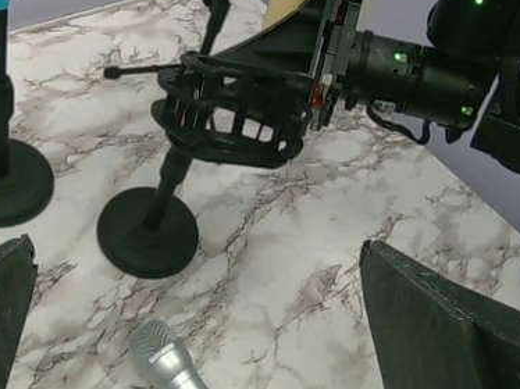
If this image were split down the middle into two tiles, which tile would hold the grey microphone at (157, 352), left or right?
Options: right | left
left
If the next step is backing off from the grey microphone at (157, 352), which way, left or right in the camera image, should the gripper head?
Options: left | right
right
